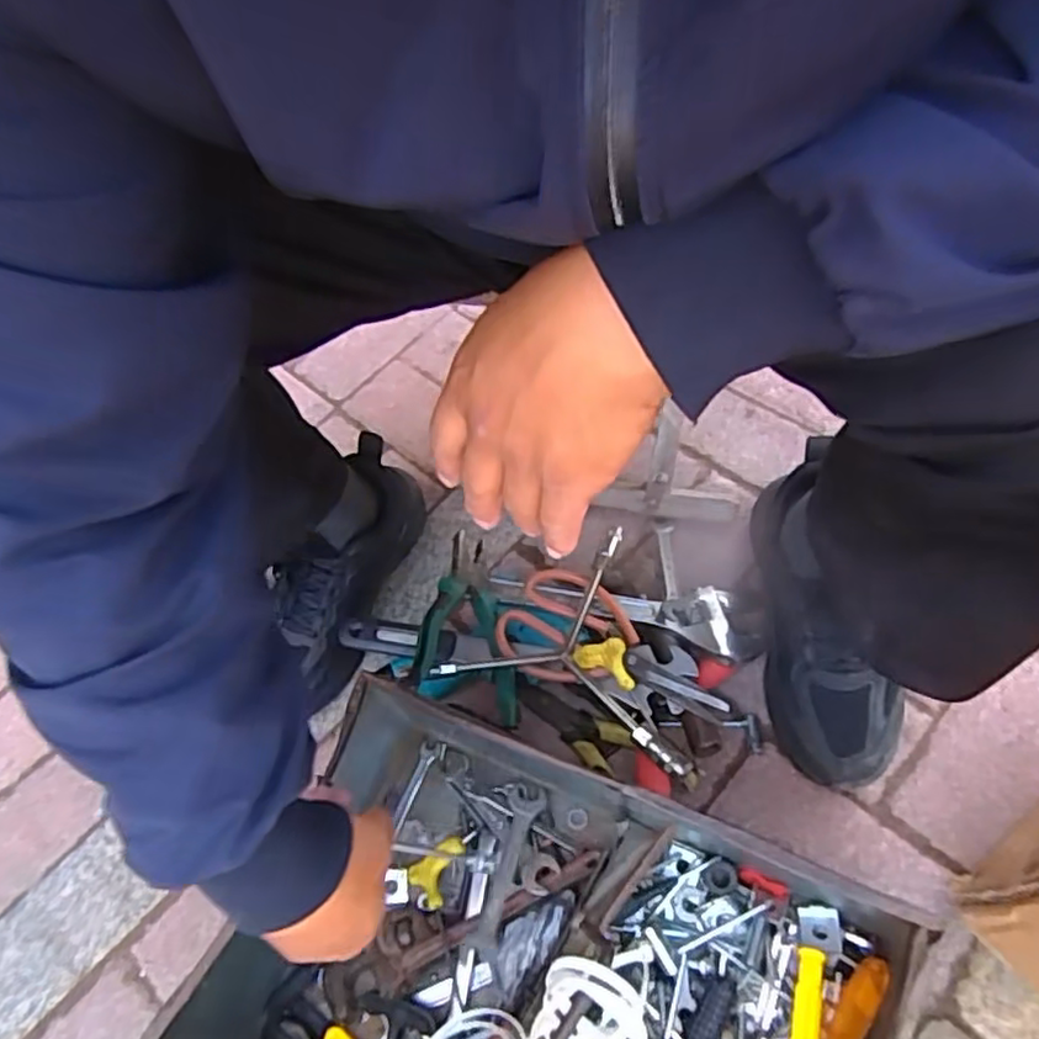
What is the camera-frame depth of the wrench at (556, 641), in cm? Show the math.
Edges: (461, 532), (691, 781)
Actual size parallel to the image plane ≈ 28.8 cm
Size in the image = √((691 − 461)² + (781 − 532)²) = 339 px
Focal length ≈ 780 px
Distance = focal length × actual size / size in the image = 780 × 28.8 / 339 = 66.3 cm
